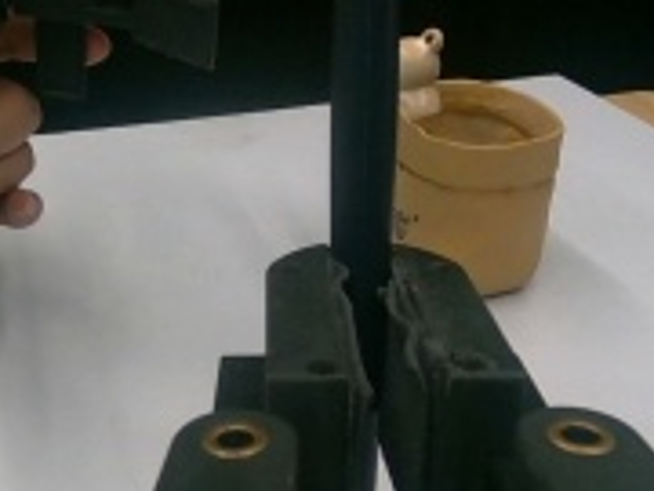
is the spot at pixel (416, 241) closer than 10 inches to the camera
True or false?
false

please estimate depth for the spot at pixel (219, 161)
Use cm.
approximately 46.6 centimetres

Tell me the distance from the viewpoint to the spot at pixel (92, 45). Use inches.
approximately 11.5 inches

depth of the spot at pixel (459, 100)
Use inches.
approximately 14.5 inches

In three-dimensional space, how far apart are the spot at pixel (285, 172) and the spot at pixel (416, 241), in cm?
approximately 13.9 centimetres

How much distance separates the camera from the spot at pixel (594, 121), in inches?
approximately 21.5 inches

